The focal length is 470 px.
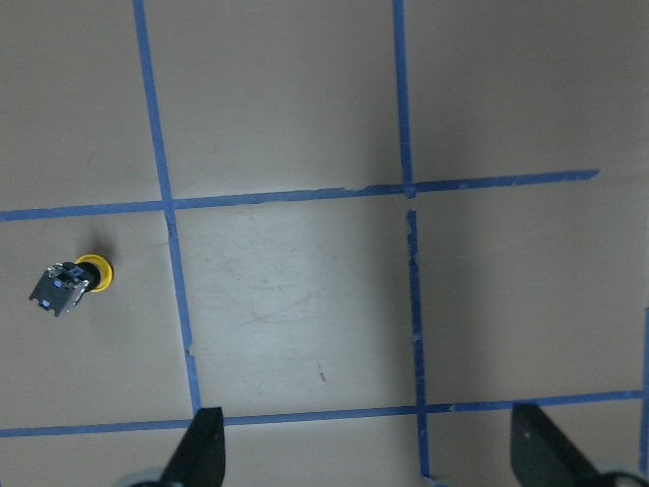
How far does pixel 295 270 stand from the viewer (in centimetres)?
47.7

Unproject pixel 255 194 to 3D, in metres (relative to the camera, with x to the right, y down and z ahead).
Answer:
(-0.075, -0.047, 0.461)

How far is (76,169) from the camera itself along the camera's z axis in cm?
45.7

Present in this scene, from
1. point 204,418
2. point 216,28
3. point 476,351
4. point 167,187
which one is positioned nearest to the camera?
point 204,418

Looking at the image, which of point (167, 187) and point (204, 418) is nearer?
point (204, 418)

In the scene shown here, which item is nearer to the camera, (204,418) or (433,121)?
(204,418)

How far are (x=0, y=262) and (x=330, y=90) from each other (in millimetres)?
372

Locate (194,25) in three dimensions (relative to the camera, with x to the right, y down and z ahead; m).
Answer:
(-0.124, -0.195, 0.427)

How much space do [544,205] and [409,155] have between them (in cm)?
14.1

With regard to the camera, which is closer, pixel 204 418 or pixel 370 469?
pixel 204 418

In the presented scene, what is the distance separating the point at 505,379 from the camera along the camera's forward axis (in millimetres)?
500

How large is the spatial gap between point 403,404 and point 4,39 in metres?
0.525

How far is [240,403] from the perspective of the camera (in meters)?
0.507

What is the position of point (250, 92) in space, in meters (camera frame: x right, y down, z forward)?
(-0.075, -0.139, 0.440)

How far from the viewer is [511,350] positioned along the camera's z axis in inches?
19.40

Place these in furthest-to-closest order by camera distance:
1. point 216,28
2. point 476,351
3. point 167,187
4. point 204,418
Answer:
1. point 476,351
2. point 167,187
3. point 216,28
4. point 204,418

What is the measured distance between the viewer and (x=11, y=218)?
0.468 m

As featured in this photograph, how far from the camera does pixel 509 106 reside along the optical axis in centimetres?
44.1

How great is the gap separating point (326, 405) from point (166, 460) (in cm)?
18.9

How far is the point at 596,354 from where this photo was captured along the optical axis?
19.38 inches

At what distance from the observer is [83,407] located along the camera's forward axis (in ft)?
1.674

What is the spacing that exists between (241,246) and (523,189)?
28.0cm

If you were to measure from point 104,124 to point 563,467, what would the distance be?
462mm
